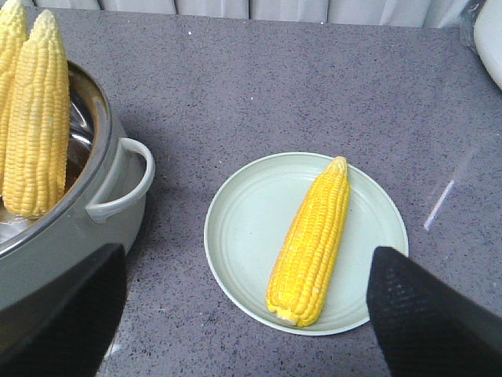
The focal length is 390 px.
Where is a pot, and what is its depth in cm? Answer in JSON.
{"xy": [100, 210], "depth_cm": 28.7}
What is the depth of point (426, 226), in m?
0.415
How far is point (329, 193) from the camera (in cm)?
38.3
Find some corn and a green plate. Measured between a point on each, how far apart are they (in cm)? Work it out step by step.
Corn: pixel (302, 272), depth ≈ 33.3 cm
Green plate: pixel (252, 212), depth ≈ 41.4 cm
Offset in the image plane ≈ 6.1 cm
Depth offset = 41.4 - 33.3 = 8.1 cm
Total distance = √(offset in the image plane² + depth offset²) = √(6.1² + 8.1²) = 10.1 cm
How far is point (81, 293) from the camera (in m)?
0.090
